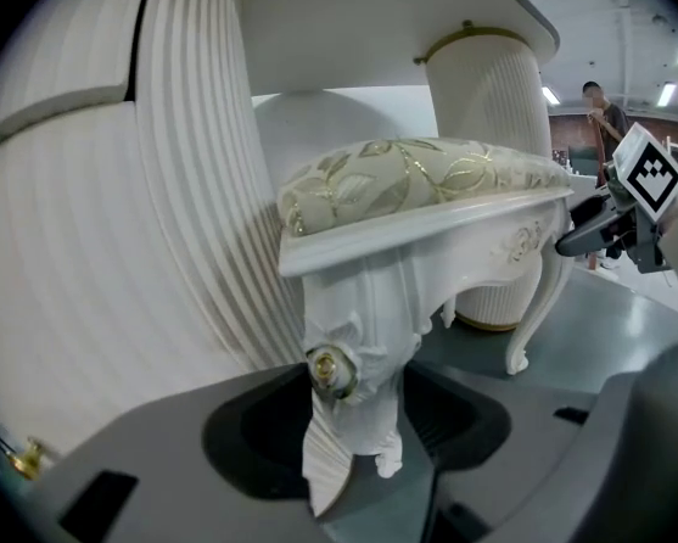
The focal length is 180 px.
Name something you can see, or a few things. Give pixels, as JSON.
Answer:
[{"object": "person", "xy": [600, 111]}, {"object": "pedestal", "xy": [149, 246]}]

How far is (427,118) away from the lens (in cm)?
52.2

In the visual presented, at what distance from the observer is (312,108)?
435 mm

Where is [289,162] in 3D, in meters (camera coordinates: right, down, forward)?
(-0.152, -0.323, 0.499)

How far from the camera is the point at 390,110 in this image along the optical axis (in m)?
0.484

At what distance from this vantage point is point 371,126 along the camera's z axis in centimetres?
50.4

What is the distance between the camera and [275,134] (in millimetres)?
446

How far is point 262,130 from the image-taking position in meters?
0.423

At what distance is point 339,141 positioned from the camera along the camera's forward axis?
50.8 centimetres

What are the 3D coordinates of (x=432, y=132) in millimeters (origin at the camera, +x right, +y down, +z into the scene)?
(345, -540, 552)

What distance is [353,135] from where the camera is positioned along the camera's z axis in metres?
0.507
